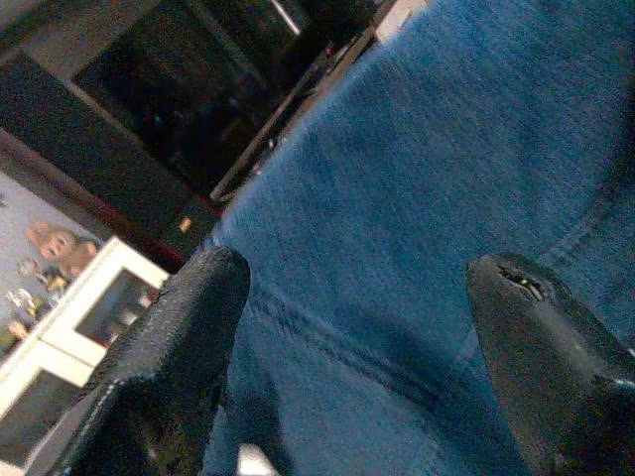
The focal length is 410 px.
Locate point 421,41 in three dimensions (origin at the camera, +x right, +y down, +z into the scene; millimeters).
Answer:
(27, -53, 105)

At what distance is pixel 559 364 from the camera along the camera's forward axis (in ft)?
0.208

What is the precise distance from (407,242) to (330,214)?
0.088 feet

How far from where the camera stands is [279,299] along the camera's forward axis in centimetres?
13.6

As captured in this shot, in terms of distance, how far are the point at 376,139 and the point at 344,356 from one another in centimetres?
7.7

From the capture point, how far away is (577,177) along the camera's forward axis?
0.391 ft

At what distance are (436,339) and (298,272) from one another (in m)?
0.058

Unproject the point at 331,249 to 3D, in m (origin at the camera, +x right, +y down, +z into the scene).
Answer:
(0.004, 0.002, 0.132)

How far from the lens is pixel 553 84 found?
0.107 meters

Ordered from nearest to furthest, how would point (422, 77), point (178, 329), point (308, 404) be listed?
point (178, 329) → point (422, 77) → point (308, 404)

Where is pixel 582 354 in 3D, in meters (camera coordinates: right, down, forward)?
(0.040, 0.017, 0.061)

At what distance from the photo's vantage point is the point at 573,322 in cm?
6.6

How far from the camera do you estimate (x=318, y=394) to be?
15.1 cm

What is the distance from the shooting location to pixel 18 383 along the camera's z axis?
96.1 centimetres

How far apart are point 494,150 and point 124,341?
0.107 meters

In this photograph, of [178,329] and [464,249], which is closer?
[178,329]

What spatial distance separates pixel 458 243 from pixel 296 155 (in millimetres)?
59

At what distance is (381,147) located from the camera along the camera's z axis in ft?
0.386

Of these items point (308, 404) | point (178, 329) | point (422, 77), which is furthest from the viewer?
point (308, 404)

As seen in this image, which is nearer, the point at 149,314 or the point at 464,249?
the point at 149,314

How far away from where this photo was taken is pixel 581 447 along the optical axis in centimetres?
6.0

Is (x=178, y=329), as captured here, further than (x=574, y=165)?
No
